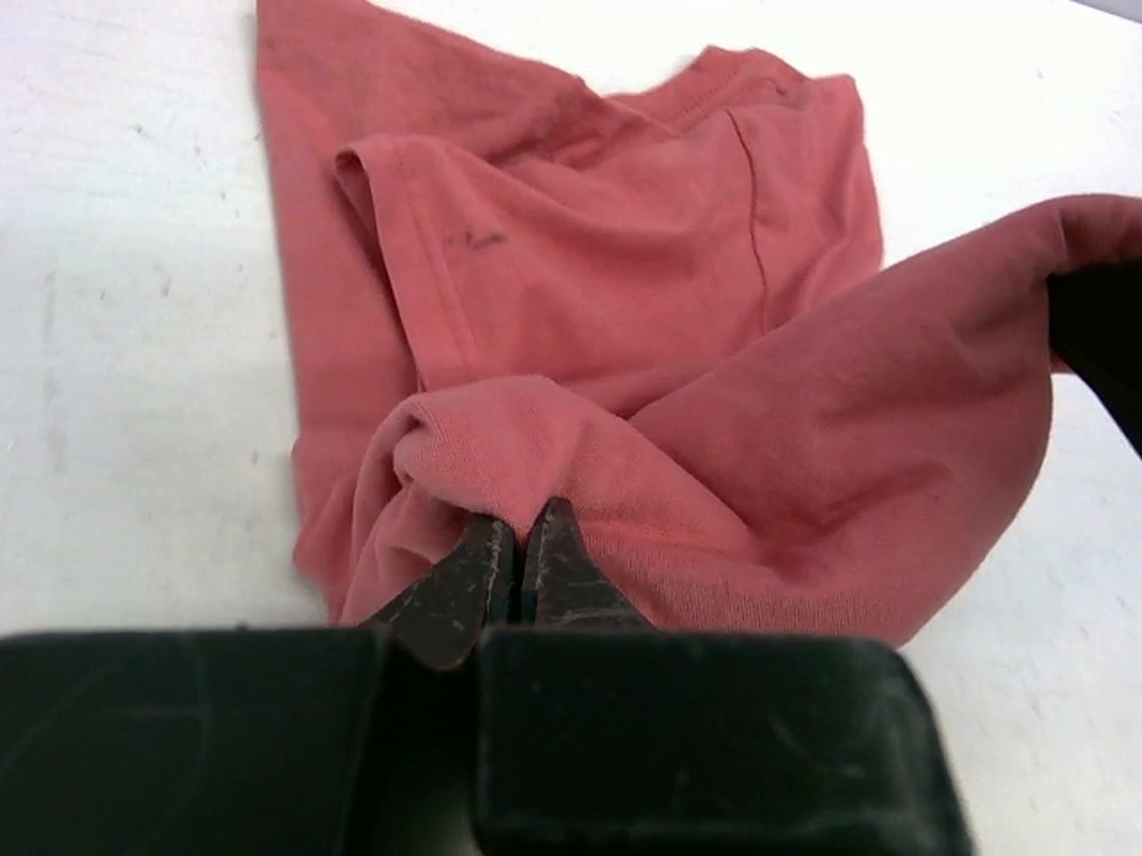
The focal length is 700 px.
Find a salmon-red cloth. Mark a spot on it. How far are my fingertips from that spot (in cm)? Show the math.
Where the fingertips would meet: at (532, 513), depth ~ 14.9 cm
Salmon-red cloth: at (612, 304), depth ~ 26.2 cm
Forward = object depth - fingertip depth = 26.2 - 14.9 = 11.3 cm
Right of the fingertips ~ 2.6 cm
Down from the fingertips ~ -6.6 cm
Straight-line distance = sqrt(forward**2 + right**2 + down**2) = sqrt(11.3**2 + 2.6**2 + (-6.6)**2) = 13.3 cm
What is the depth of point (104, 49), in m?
0.241
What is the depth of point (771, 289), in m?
0.287
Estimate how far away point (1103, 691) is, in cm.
30.8
